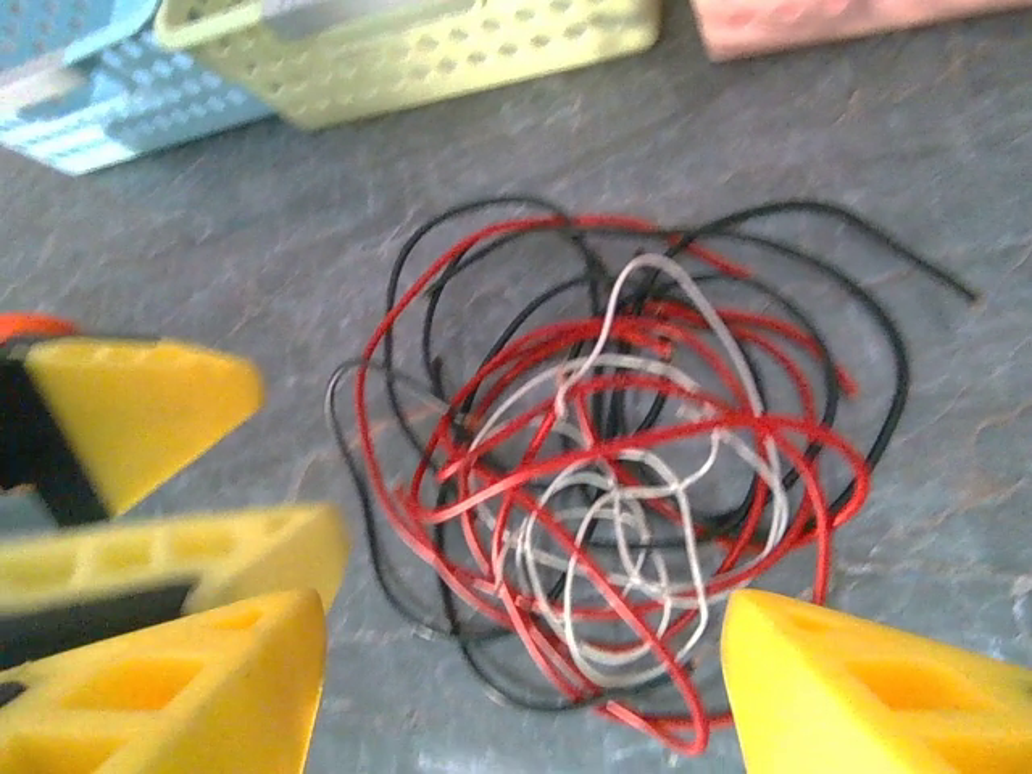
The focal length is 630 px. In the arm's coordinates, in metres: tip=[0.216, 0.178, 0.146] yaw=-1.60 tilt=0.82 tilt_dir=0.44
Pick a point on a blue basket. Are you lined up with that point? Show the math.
Blue basket: at (94, 97)
Going straight down, the gripper lands at: (692, 580)
Error right in the image ≈ -0.278 m
Error up in the image ≈ 0.235 m
Image right, in the arm's axes = (cos(yaw), sin(yaw)) = (cos(-1.60), sin(-1.60)) = (-0.029, -1.000)
Image up, in the arm's axes = (-sin(yaw), cos(yaw)) = (1.000, -0.029)
Move = error right × image right + error up × image up = -0.278 × (-0.029, -1.000) + 0.235 × (1.000, -0.029) = (0.243, 0.271) m
Target = tip + move = (0.216, 0.178) + (0.243, 0.271) = (0.459, 0.449) m
Length of the move = √(0.243² + 0.271²) = 0.364 m
Lined up (within 0.02 m)? 0.364 ≥ 0.02, so no
